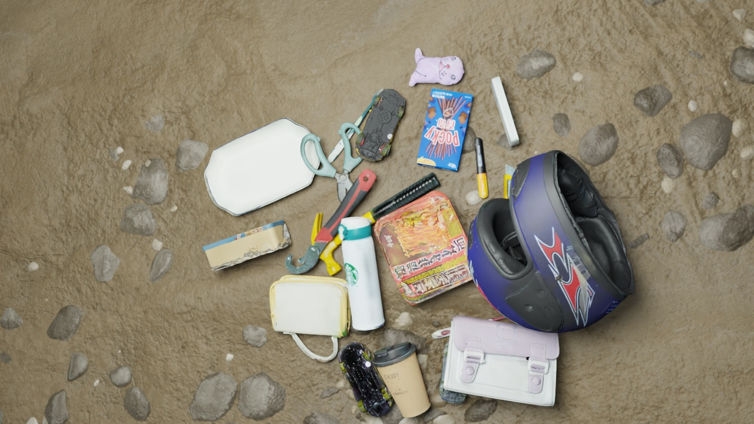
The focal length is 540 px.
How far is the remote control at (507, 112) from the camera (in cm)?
105.9
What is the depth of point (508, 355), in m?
0.97
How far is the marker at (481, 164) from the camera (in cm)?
108.6
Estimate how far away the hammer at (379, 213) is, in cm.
112.1
